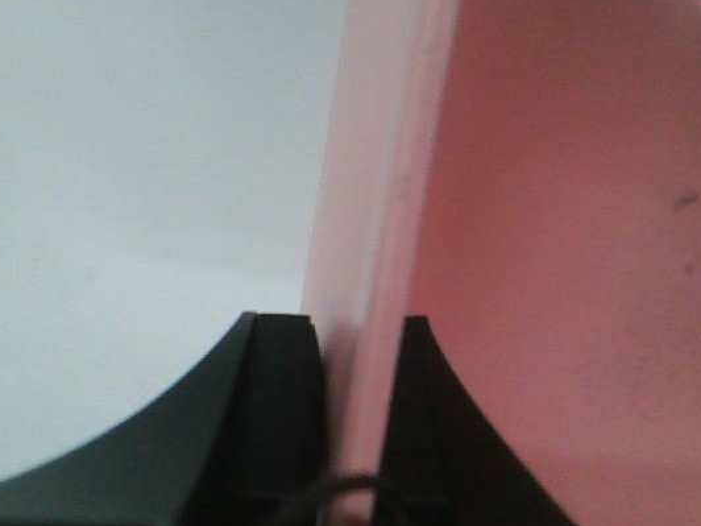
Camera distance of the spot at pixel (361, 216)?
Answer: I'd say 18.0 cm.
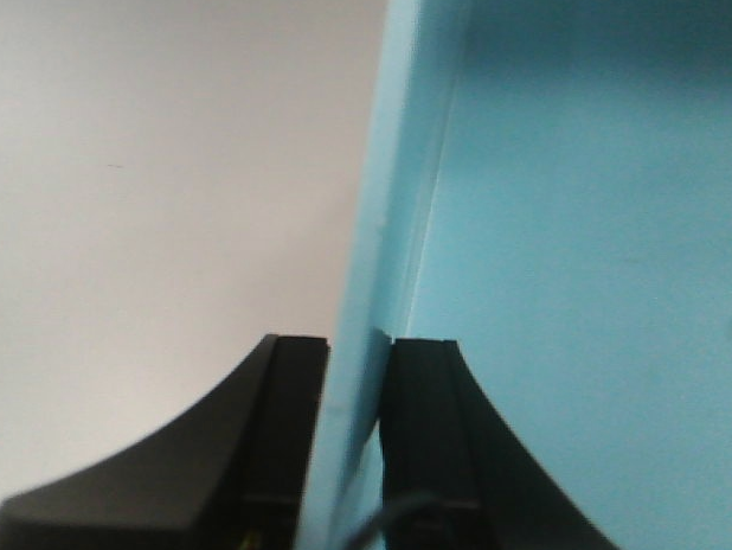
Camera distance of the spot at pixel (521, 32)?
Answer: I'd say 18.8 cm.
